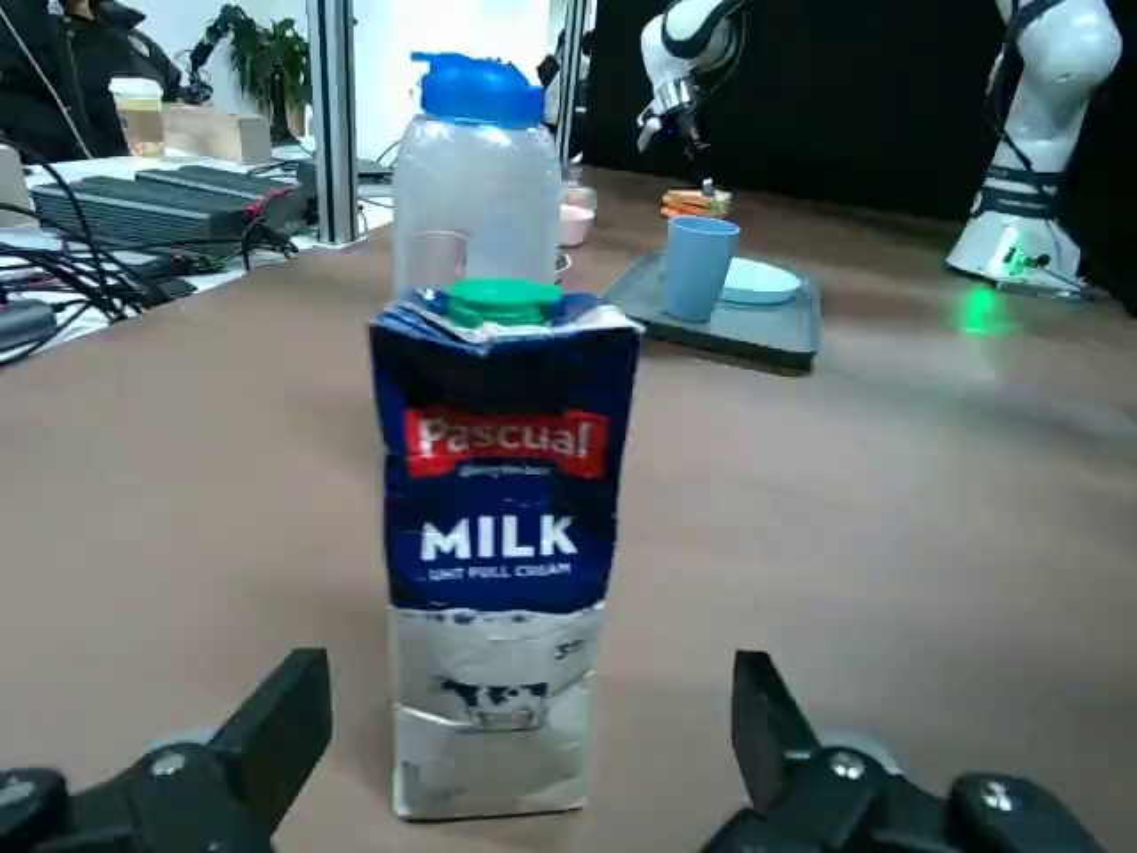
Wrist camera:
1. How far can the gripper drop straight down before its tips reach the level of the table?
approximately 0.141 metres
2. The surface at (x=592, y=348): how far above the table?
approximately 0.197 metres
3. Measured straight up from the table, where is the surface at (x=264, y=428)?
approximately 0.000 metres
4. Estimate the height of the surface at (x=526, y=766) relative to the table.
approximately 0.039 metres
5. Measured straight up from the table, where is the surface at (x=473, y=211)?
approximately 0.189 metres
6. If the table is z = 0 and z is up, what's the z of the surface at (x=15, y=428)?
approximately 0.000 metres
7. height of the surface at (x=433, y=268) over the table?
approximately 0.157 metres
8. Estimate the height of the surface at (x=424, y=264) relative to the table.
approximately 0.158 metres
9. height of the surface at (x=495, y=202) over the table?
approximately 0.194 metres
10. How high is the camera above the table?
approximately 0.261 metres
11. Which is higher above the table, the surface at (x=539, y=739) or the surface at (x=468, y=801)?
the surface at (x=539, y=739)
